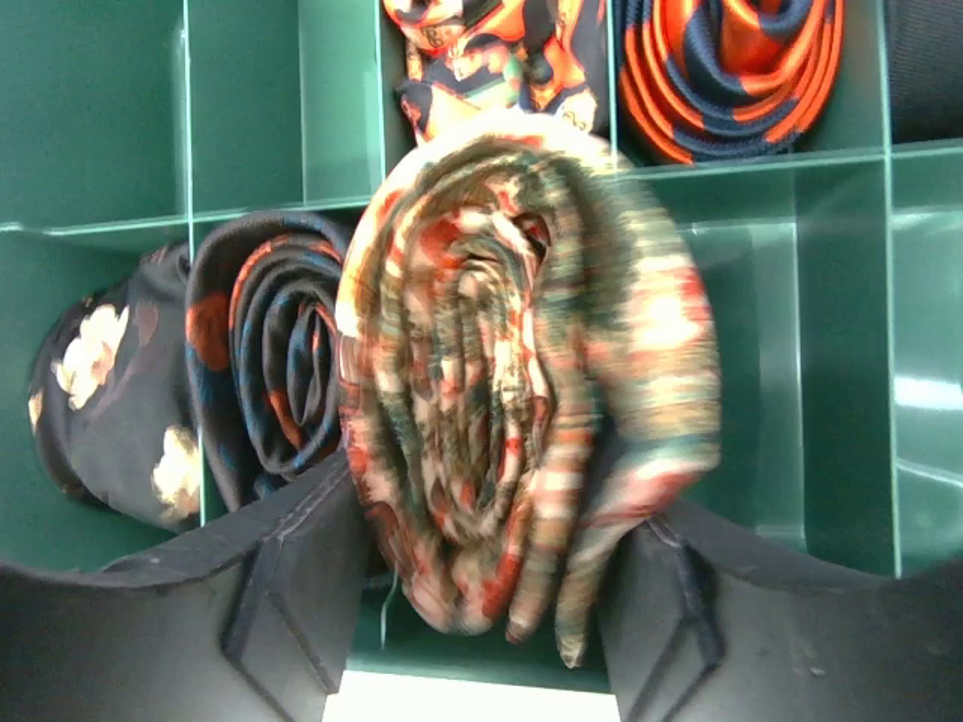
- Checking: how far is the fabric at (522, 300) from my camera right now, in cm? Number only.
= 10.5
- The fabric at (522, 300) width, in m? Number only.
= 0.065
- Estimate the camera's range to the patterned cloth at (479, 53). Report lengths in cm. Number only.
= 15.1
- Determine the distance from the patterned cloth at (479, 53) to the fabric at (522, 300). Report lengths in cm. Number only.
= 8.3
